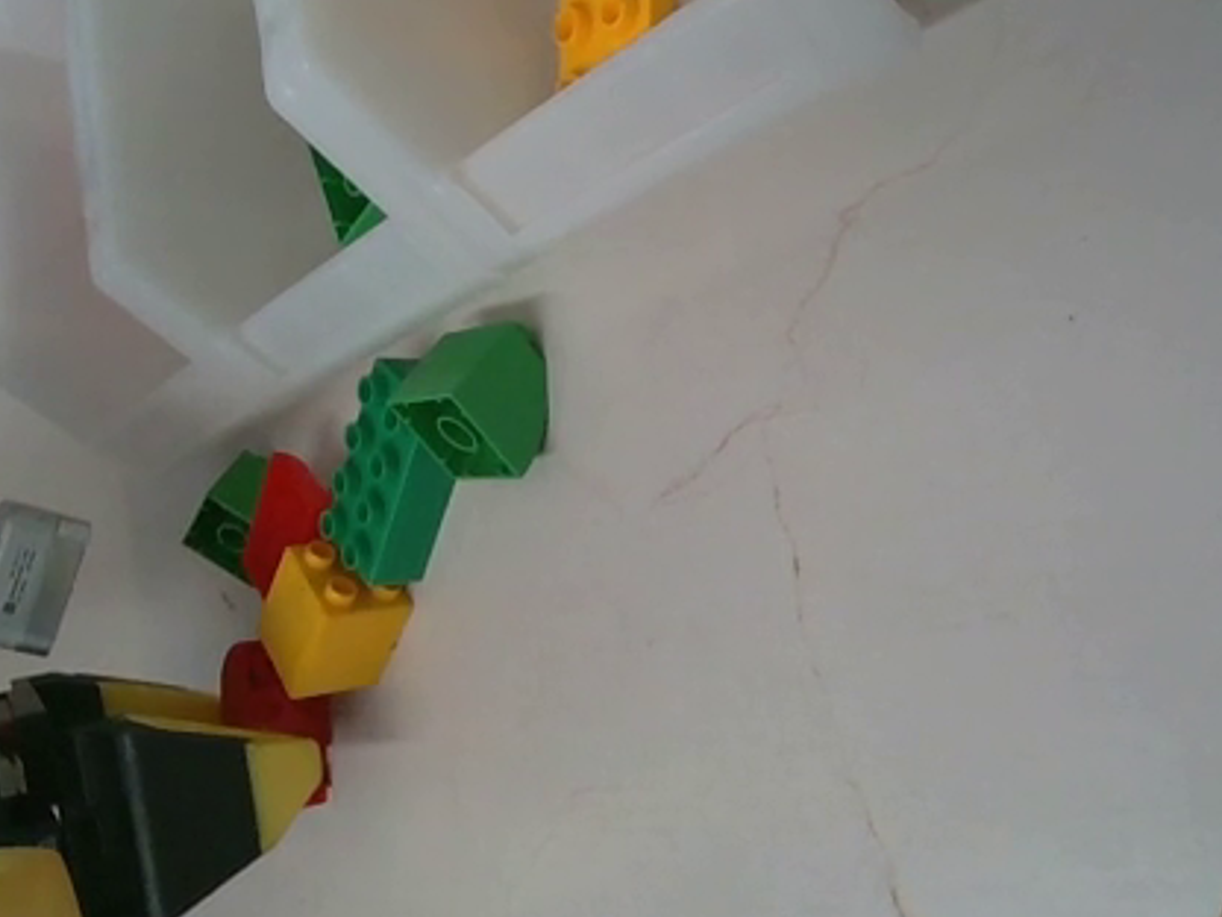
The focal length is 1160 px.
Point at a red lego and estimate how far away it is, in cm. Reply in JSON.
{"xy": [295, 504], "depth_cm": 37.8}
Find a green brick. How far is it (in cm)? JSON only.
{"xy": [471, 401], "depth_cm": 29.8}
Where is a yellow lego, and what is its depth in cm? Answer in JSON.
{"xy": [327, 627], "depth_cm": 35.1}
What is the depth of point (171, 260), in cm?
34.7
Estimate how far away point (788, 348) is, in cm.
25.4
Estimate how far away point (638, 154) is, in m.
0.24
